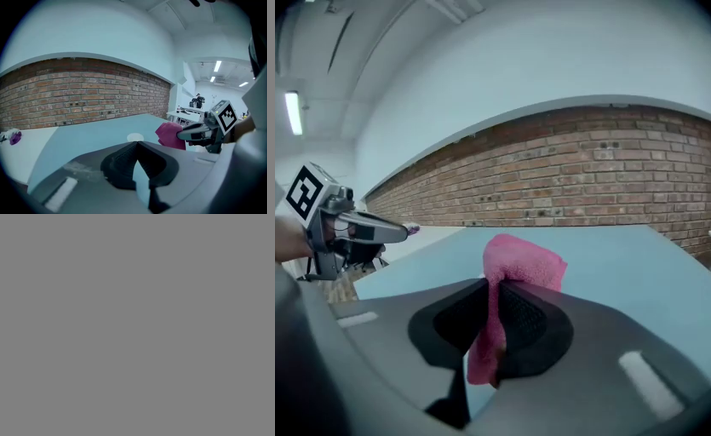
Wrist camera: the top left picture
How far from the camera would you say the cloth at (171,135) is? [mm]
190 mm
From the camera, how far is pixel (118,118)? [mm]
771 mm
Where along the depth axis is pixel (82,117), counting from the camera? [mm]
548 mm
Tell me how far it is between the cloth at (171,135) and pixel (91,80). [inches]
29.5 in
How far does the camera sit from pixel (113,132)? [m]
0.475 m
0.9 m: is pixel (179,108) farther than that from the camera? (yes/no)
yes
